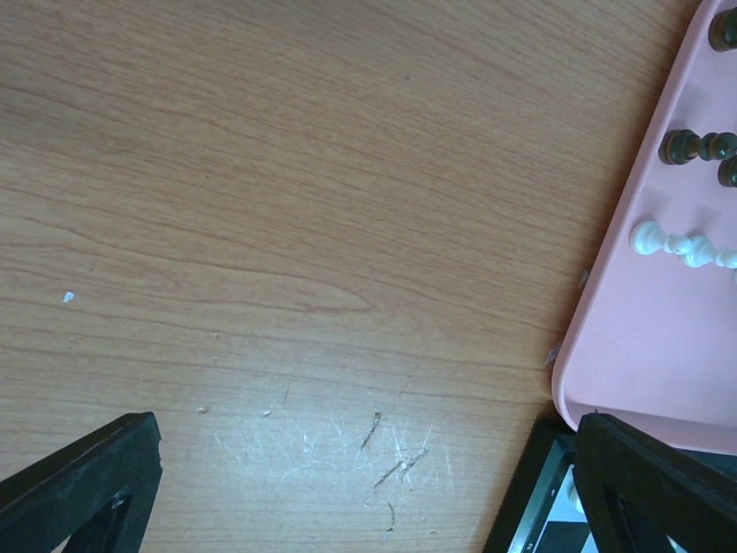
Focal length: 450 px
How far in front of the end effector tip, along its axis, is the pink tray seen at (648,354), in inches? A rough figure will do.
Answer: 5 inches
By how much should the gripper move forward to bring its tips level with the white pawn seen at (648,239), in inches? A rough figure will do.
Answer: 5 inches
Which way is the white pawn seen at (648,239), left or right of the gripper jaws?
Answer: right
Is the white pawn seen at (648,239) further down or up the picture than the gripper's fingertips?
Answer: up
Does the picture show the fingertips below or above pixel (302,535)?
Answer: above
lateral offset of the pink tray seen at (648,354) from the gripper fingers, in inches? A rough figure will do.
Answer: right 6 inches
